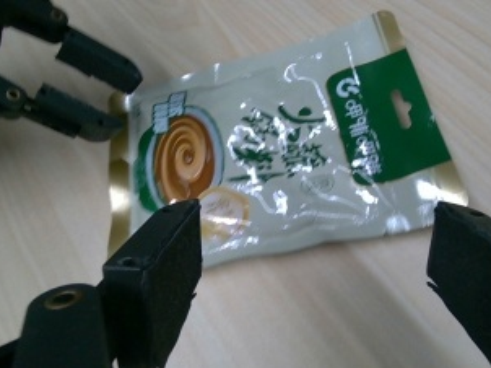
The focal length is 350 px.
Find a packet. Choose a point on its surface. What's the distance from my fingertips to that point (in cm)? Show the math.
Where the fingertips would meet: at (308, 222), depth ≈ 11.2 cm
Packet: at (286, 155), depth ≈ 19.1 cm
Forward = object depth − fingertip depth = 19.1 − 11.2 = 7.9 cm
Right of the fingertips ≈ -0.5 cm
Down from the fingertips ≈ -3.0 cm
Total distance = √(forward² + right² + down²) = √(7.9² + (-0.5)² + (-3.0)²) = 8.5 cm
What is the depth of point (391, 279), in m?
0.172
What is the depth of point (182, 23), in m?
0.255
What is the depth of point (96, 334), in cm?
5.6
